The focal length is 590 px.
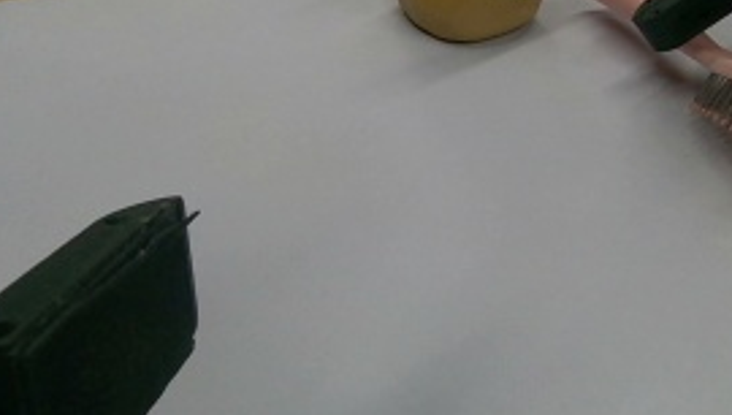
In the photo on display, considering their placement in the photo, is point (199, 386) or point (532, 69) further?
point (532, 69)

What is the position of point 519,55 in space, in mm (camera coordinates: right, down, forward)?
(83, -82, 308)

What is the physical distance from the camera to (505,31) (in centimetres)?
31.4

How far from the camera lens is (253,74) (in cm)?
28.6

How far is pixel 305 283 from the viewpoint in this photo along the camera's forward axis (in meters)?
0.197

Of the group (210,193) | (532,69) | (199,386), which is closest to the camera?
(199,386)

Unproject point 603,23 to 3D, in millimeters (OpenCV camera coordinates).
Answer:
(143, -111, 339)

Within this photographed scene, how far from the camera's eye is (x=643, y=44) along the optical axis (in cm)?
32.1

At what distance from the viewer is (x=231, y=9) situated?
33.2cm

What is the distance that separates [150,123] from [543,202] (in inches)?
6.58

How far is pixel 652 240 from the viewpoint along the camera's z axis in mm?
214

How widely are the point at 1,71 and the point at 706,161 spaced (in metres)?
0.323

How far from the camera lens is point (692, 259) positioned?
0.681 ft

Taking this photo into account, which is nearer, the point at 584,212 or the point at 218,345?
the point at 218,345

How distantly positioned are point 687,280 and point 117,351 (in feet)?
0.630

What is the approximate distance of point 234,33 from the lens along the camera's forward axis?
31.4 centimetres

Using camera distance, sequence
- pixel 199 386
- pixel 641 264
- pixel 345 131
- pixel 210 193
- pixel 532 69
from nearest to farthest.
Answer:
pixel 199 386 → pixel 641 264 → pixel 210 193 → pixel 345 131 → pixel 532 69

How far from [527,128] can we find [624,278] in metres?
0.087

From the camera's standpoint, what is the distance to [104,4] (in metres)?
0.331

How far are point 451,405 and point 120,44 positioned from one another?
0.797 feet

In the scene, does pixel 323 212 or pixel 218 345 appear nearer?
pixel 218 345

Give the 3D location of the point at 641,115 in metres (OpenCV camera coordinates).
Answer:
(0.132, -0.044, 0.272)

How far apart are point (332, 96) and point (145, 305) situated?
20.8 centimetres
